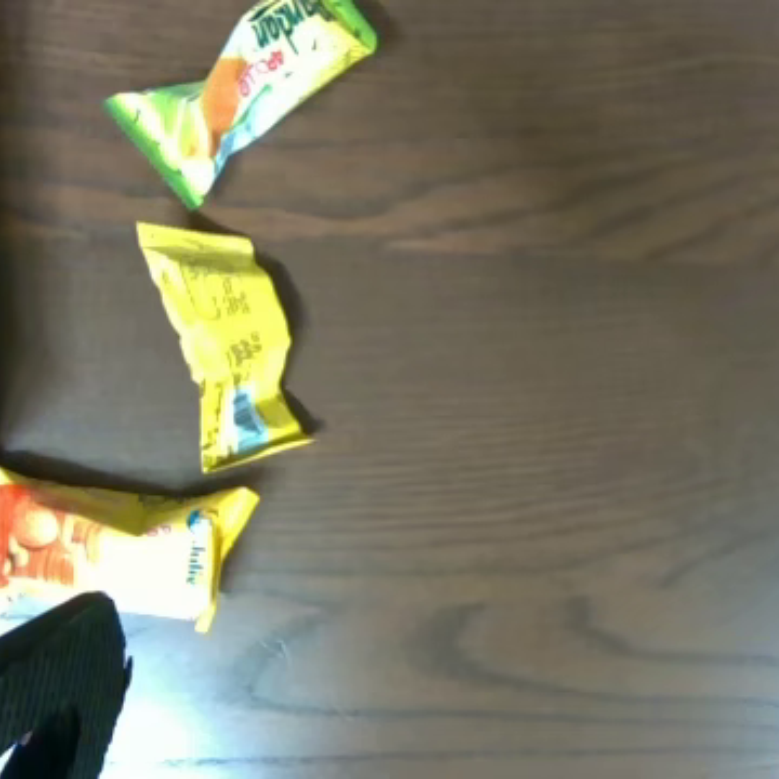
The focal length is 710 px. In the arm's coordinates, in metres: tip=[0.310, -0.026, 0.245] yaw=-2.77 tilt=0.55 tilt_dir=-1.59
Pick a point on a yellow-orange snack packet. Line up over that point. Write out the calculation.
Yellow-orange snack packet: pixel (61, 542)
Where the gripper would land: (336, 494)
Gap right in the image ≈ -0.114 m
Gap up in the image ≈ -0.016 m
Image right, in the arm's axes = (cos(yaw), sin(yaw)) = (cos(-2.77), sin(-2.77)) = (-0.932, -0.363)
Image up, in the arm's axes = (-sin(yaw), cos(yaw)) = (0.363, -0.932)
Move = gap right * image right + gap up * image up = -0.114 * (-0.932, -0.363) + (-0.016) * (0.363, -0.932) = (0.100, 0.056) m
Target = tip + move = (0.310, -0.026) + (0.100, 0.056) = (0.410, 0.030) m
Distance to move = sqrt(0.100^2 + 0.056^2) = 0.115 m
Lined up before moving (within 0.02 m)? 0.115 >= 0.02, so no
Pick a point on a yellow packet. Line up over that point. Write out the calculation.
Yellow packet: pixel (221, 301)
Where the gripper would land: (336, 494)
Gap right in the image ≈ -0.053 m
Gap up in the image ≈ 0.087 m
Image right, in the arm's axes = (cos(yaw), sin(yaw)) = (cos(-2.77), sin(-2.77)) = (-0.932, -0.363)
Image up, in the arm's axes = (-sin(yaw), cos(yaw)) = (0.363, -0.932)
Move = gap right * image right + gap up * image up = -0.053 * (-0.932, -0.363) + 0.087 * (0.363, -0.932) = (0.081, -0.062) m
Target = tip + move = (0.310, -0.026) + (0.081, -0.062) = (0.391, -0.088) m
Distance to move = sqrt(0.081^2 + (-0.062)^2) = 0.102 m
Lined up before moving (within 0.02 m)? 0.102 >= 0.02, so no
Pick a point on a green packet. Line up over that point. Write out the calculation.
Green packet: pixel (297, 42)
Where the gripper would land: (336, 494)
Gap right in the image ≈ -0.023 m
Gap up in the image ≈ 0.206 m
Image right, in the arm's axes = (cos(yaw), sin(yaw)) = (cos(-2.77), sin(-2.77)) = (-0.932, -0.363)
Image up, in the arm's axes = (-sin(yaw), cos(yaw)) = (0.363, -0.932)
Move = gap right * image right + gap up * image up = -0.023 * (-0.932, -0.363) + 0.206 * (0.363, -0.932) = (0.096, -0.184) m
Target = tip + move = (0.310, -0.026) + (0.096, -0.184) = (0.406, -0.210) m
Distance to move = sqrt(0.096^2 + (-0.184)^2) = 0.208 m
Lined up before moving (within 0.02 m)? 0.208 >= 0.02, so no
